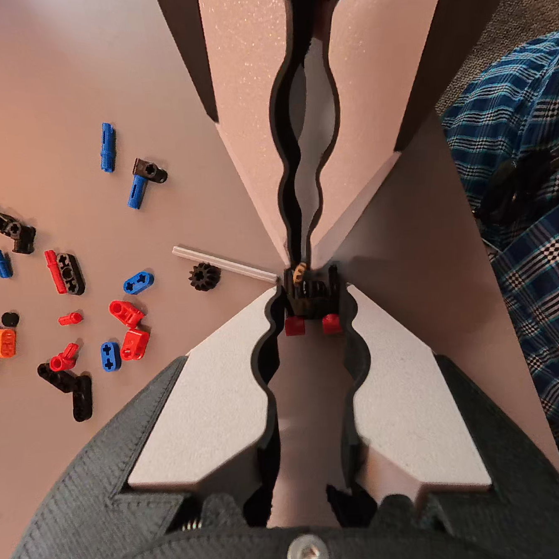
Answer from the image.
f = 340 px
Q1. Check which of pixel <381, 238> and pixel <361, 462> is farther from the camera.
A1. pixel <381, 238>

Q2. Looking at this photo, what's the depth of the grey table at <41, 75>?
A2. about 8.5 inches

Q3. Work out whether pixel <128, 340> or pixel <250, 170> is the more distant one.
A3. pixel <128, 340>

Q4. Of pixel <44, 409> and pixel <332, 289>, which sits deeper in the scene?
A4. pixel <44, 409>

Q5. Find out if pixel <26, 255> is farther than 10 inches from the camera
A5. nope

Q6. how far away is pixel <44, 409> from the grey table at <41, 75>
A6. about 7.3 inches

